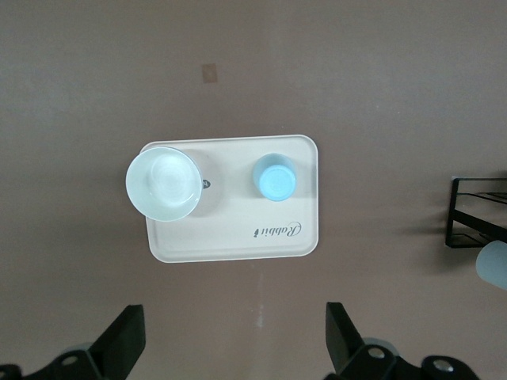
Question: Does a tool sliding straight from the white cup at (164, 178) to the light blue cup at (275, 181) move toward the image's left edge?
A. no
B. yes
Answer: A

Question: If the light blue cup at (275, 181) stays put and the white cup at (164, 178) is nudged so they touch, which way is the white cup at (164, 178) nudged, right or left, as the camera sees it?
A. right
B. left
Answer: A

